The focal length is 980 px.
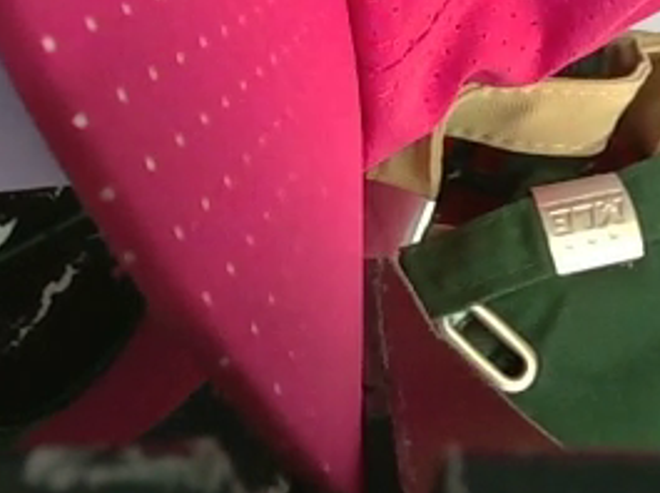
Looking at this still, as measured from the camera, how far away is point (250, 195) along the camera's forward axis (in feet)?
0.261

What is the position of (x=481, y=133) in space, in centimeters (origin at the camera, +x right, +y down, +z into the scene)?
(3.3, -2.5, 21.3)

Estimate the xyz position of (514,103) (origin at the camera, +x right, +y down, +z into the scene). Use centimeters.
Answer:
(4.0, -3.1, 20.7)

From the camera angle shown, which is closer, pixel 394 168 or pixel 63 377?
pixel 394 168

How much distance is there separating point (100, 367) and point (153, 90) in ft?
1.181

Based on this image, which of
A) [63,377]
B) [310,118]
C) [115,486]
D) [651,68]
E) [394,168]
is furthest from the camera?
[63,377]

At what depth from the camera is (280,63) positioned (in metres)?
0.092

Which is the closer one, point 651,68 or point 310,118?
point 310,118

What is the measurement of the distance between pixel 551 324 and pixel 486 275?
17 millimetres

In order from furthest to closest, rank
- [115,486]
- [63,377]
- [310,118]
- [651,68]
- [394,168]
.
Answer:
1. [63,377]
2. [651,68]
3. [394,168]
4. [310,118]
5. [115,486]

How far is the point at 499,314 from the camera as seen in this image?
19.9 centimetres

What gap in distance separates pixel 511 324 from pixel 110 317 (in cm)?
24.9

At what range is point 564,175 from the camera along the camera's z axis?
0.702 feet

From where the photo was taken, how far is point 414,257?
20.1 cm

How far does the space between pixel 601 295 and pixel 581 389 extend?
0.065 ft

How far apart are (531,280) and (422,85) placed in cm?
7.2

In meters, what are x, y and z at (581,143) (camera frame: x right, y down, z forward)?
(0.055, -0.023, 0.213)

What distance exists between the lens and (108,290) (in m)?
0.409

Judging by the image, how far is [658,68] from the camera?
0.771 feet

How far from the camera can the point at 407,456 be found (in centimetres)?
7.4

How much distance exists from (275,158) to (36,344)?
0.314 metres

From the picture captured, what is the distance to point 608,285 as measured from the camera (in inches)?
8.10

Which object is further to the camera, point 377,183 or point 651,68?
point 651,68
